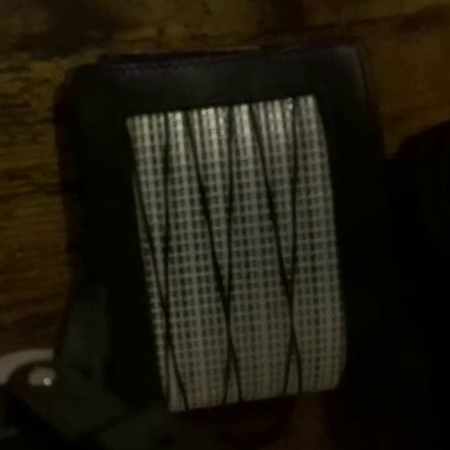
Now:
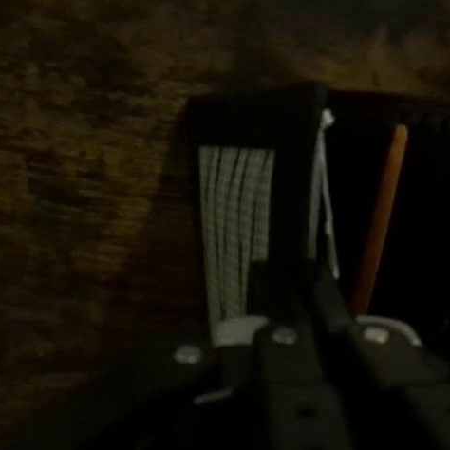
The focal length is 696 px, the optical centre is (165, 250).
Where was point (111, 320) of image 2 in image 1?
out of view
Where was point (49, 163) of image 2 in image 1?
out of view
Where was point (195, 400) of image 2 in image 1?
moved
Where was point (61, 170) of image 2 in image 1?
out of view
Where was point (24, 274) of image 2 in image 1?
out of view
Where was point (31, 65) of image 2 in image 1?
out of view
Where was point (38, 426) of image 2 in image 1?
on the gripper
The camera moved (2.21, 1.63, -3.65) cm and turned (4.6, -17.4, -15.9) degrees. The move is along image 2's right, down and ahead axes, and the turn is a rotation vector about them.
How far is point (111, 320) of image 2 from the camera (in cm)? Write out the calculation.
Same point in image 1: out of view, so can't triangulate
Depth ≈ 25.4 cm
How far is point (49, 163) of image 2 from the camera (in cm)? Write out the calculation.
Same point in image 1: out of view, so can't triangulate
Depth ≈ 24.3 cm
